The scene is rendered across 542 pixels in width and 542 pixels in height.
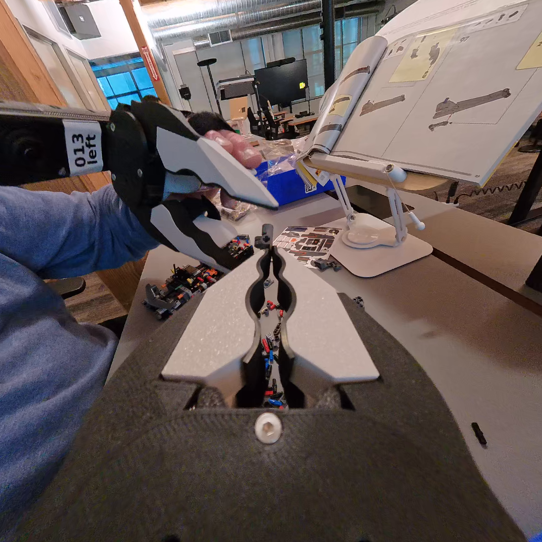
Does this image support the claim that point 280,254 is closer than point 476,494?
No

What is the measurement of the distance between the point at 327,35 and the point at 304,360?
4.398 ft

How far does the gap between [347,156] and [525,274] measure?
0.326m

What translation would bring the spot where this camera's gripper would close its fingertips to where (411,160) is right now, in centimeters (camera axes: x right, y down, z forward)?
(18.5, -13.1, 14.8)

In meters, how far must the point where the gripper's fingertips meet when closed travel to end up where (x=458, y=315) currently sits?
0.312

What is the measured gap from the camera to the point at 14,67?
557 mm

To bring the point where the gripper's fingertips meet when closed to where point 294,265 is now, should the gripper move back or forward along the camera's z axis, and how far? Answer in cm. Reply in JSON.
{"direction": "back", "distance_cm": 4.0}

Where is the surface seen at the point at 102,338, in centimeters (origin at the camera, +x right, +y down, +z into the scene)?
(-32.2, 12.8, 43.4)

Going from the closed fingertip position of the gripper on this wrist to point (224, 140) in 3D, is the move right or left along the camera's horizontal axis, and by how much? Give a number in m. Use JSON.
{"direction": "left", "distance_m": 0.036}

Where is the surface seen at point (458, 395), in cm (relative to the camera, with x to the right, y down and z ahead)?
(19.7, 13.1, 23.8)

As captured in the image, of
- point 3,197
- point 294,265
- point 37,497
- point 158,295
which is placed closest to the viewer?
point 294,265

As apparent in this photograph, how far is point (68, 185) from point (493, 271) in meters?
1.060

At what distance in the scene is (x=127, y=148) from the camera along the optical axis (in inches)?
6.98

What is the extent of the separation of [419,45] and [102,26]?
6689mm

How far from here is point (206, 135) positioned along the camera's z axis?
0.177 meters

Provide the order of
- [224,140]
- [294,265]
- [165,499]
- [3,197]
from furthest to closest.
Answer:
[3,197] → [224,140] → [294,265] → [165,499]

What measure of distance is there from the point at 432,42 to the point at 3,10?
987 mm

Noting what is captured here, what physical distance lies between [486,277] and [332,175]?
0.314 m

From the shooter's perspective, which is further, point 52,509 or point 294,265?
point 294,265

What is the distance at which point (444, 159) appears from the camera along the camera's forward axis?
0.889 feet

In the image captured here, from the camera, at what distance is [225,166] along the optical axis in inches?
5.57

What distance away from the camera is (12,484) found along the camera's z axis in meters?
0.214

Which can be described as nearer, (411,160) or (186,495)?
(186,495)

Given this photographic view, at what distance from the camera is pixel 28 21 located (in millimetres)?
3085

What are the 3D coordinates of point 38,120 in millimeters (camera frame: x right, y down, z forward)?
(-143, -93, 140)

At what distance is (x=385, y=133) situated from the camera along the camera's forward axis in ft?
1.105

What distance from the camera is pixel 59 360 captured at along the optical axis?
0.302 m
